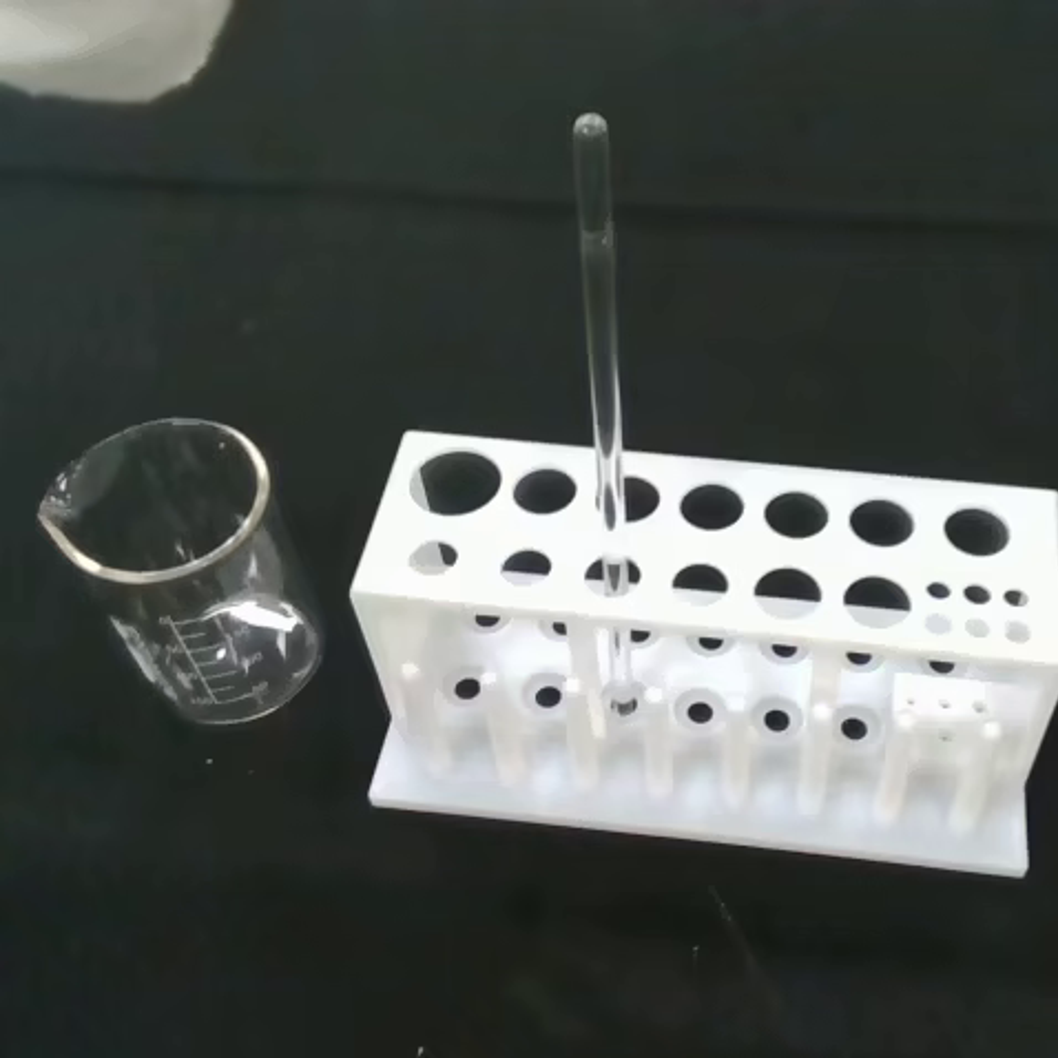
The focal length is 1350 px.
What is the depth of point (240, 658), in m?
0.468
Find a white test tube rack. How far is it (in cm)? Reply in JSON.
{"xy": [775, 720], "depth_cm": 49.9}
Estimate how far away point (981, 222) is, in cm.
67.7
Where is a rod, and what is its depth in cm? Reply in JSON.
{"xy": [587, 133], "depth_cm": 34.2}
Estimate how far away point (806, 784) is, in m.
0.456
